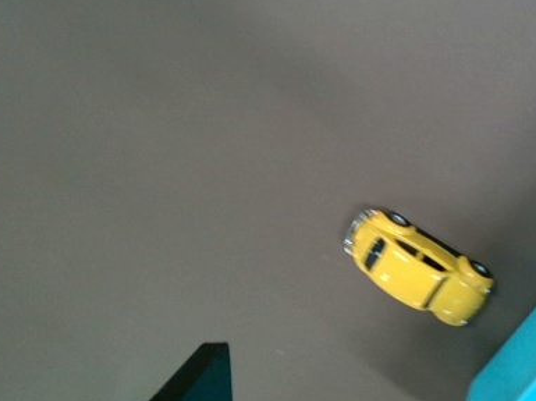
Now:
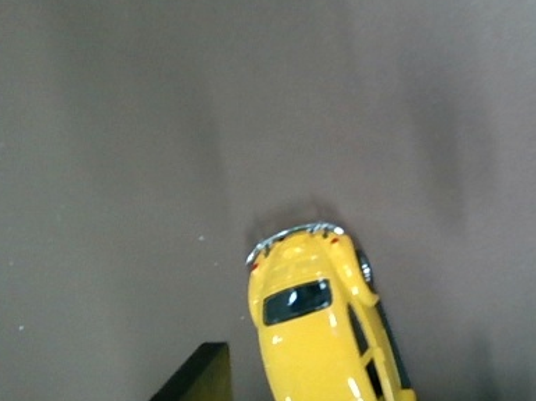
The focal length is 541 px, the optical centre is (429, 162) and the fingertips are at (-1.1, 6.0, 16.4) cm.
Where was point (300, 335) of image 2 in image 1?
[389, 267]
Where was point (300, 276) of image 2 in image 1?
[369, 242]
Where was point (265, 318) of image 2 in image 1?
[369, 270]
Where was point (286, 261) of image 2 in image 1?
[360, 240]
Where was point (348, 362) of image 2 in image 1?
[413, 264]
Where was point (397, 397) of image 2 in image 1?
[453, 263]
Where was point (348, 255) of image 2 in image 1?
[383, 219]
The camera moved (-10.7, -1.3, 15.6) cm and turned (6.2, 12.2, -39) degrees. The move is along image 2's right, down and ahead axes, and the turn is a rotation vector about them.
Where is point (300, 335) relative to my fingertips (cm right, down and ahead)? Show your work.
Match in image 1: (389, 267)
Lens distortion: small
Without the rotation = (389, 267) rotated by (-6.2, -12.2, 39) degrees = (193, 239)
Shift in x = 193 - 300 = -107 px
Pixels from centre = 193 - 429 = -236 px
Depth = (focal length × move right - pixels from centre × move ahead) / shift = (541 × (-10.7) - (-236) × 15.6) / (-107) = (-5788.7 - (-3681.6)) / (-107) = -2107.1 / (-107) = 19.7 cm
Right of the camera = (x - centre x) × depth / focal length = (300 - 429) × 19.7 / 541 = -4.7 cm
Down from the camera = (y - centre y) × depth / focal length = (335 - 162) × 19.7 / 541 = 6.3 cm
From the fingertips = (right, down, depth) - fingertips = (-4.7, 6.3, 19.7) - (-1.1, 6.0, 16.4) = (-3.6, 0.3, 3.3) cm
Between the fingers? no
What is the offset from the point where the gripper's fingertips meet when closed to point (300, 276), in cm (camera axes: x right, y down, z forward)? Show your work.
Match in image 1: (369, 242)
Lens distortion: small
Without the rotation = (369, 242) rotated by (-6.2, -12.2, 39) degrees = (194, 205)
Shift in x = 194 - 300 = -106 px
Pixels from centre = 194 - 429 = -235 px
Depth = (focal length × move right - pixels from centre × move ahead) / shift = (541 × (-10.7) - (-235) × 15.6) / (-106) = (-5788.7 - (-3666)) / (-106) = -2122.7 / (-106) = 20.0 cm
Right of the camera = (x - centre x) × depth / focal length = (300 - 429) × 20.0 / 541 = -4.8 cm
Down from the camera = (y - centre y) × depth / focal length = (276 - 162) × 20.0 / 541 = 4.2 cm
From the fingertips = (right, down, depth) - fingertips = (-4.8, 4.2, 20.0) - (-1.1, 6.0, 16.4) = (-3.7, -1.8, 3.6) cm
Between the fingers? no
